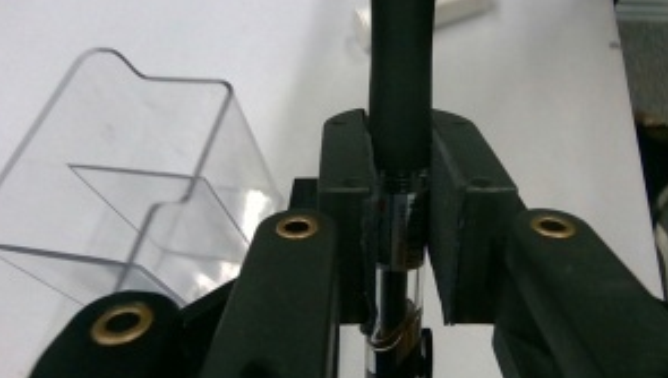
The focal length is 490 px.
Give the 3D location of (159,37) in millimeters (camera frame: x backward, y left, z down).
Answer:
(-363, 127, -111)

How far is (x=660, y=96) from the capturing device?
3.180 feet

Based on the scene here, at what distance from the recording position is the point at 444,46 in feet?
1.013

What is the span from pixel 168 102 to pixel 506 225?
0.582ft

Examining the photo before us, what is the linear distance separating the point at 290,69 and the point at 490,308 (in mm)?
263

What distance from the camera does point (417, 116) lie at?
9.4 cm

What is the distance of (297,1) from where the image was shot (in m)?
0.356

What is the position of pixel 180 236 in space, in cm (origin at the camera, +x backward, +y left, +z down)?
(-17.1, 5.2, 1.6)

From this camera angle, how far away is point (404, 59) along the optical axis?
94mm

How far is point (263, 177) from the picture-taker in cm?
24.2

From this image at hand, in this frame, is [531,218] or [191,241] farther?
[191,241]

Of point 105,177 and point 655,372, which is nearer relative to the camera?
point 655,372

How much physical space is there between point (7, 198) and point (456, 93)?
225 mm

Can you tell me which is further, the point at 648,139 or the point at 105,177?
the point at 648,139

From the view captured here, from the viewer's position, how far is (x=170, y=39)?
14.12 inches

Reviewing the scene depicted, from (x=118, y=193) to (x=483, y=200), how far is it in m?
0.169

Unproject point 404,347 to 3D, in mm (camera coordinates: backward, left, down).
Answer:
(-98, -14, 32)

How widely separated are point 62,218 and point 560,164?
0.234 metres

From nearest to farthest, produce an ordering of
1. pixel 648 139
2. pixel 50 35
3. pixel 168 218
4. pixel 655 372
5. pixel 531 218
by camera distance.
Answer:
pixel 655 372 → pixel 531 218 → pixel 168 218 → pixel 648 139 → pixel 50 35

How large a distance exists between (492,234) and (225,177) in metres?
0.139

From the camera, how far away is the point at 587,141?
0.841 ft

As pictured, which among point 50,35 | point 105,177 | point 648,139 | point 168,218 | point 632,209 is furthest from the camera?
point 50,35

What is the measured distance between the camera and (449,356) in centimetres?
21.4
